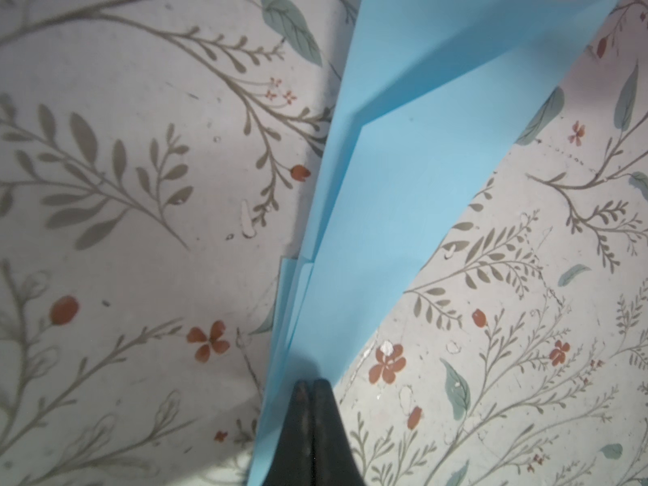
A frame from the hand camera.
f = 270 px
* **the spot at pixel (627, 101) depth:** 0.14 meters.
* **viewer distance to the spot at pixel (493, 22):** 0.10 meters.
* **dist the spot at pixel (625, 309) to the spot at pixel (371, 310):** 0.17 meters.
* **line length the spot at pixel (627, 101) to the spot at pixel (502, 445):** 0.17 meters.
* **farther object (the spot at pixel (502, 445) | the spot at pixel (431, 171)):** The spot at pixel (502, 445).
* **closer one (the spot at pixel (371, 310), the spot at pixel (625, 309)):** The spot at pixel (371, 310).
